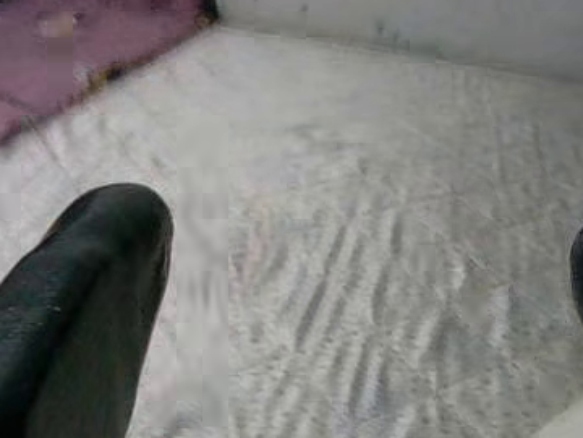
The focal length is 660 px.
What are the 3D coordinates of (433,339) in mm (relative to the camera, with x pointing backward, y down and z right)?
(-654, 119, 140)

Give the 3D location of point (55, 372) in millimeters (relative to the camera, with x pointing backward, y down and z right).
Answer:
(-65, 14, -22)

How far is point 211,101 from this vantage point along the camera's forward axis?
3.797 feet

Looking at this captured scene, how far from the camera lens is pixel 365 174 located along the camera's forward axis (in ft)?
3.116

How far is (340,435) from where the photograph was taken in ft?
1.798

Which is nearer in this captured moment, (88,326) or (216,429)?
(88,326)

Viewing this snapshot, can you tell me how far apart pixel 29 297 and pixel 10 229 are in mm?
774

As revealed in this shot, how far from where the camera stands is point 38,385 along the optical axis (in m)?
0.062

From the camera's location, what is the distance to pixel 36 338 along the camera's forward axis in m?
0.065

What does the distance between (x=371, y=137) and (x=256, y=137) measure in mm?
186

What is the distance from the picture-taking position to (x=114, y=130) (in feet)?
3.390

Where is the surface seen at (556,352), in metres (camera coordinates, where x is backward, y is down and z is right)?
(-0.648, 0.133, 0.263)

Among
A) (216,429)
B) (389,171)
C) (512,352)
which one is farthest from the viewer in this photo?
(389,171)

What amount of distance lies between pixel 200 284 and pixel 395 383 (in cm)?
23.4

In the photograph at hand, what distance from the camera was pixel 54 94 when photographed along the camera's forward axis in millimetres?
1077

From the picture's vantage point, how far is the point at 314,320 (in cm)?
66.9

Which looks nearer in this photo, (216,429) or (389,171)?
(216,429)

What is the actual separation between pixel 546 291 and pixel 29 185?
0.652 meters

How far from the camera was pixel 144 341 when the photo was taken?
0.330 ft

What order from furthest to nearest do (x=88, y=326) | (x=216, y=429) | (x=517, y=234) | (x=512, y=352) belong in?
(x=517, y=234) → (x=512, y=352) → (x=216, y=429) → (x=88, y=326)

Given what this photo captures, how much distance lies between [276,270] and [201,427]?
227mm

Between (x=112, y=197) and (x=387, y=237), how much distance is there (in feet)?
2.380

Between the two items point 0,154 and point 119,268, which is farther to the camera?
point 0,154
